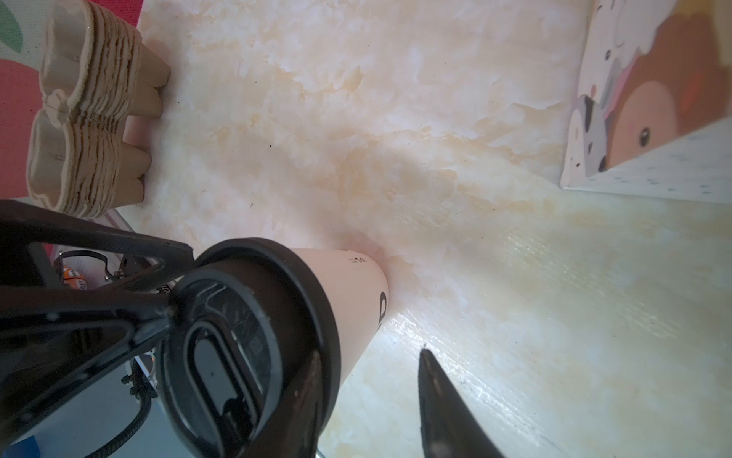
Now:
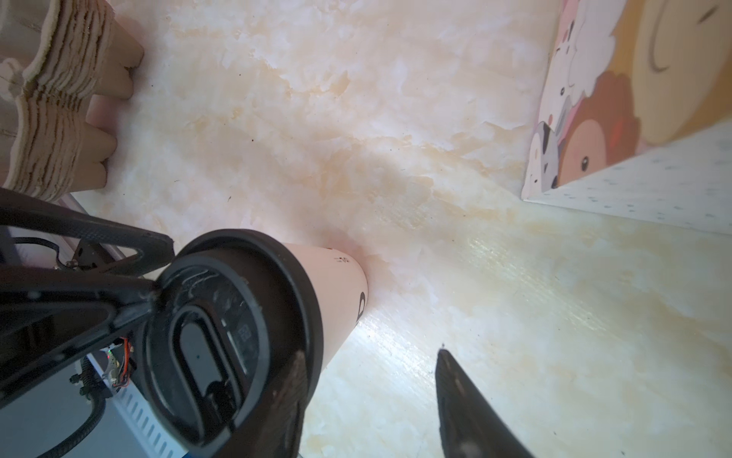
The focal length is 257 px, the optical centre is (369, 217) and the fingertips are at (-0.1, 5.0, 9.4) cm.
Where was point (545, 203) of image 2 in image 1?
[591, 190]
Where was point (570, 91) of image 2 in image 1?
[619, 51]
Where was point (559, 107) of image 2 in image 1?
[604, 74]
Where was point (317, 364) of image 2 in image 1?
[336, 373]
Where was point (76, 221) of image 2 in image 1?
[100, 234]
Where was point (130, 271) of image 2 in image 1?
[152, 281]
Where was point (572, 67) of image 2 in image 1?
[621, 23]
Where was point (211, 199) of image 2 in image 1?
[235, 207]
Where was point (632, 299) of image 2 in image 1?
[711, 299]
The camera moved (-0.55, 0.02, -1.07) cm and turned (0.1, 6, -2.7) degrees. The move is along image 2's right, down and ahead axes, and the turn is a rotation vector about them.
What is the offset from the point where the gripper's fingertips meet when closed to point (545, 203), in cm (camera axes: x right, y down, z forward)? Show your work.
In image 1: (591, 190)
Lens distortion: small
Without the rotation = (591, 190) rotated by (-0.1, -6, 2.7) degrees = (549, 202)
Disparity in x = 549 - 545 = 4 px, too small to triangulate
Depth by eye ≈ 16.9 cm
Right of the camera = (x - centre x) · depth / focal length = (545 - 369) · 16.9 / 257 = 11.6 cm
Down from the camera = (y - centre y) · depth / focal length = (203 - 217) · 16.9 / 257 = -0.9 cm
From the fingertips = (right, down, depth) - fingertips = (11.6, -0.9, 16.9) - (-0.1, 5.0, 9.4) = (11.7, -5.9, 7.5) cm
Between the fingers? no
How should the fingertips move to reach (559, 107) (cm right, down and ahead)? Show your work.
In image 1: (604, 74)
Lens distortion: small, but non-square pixels can throw off triangulation
Depth by eye ≈ 12.8 cm
Right of the camera ≈ 9.5 cm
Down from the camera ≈ -5.2 cm
From the fingertips = (right, down, depth) - fingertips = (9.5, -5.2, 12.8) - (-0.1, 5.0, 9.4) = (9.6, -10.2, 3.4) cm
Between the fingers? no
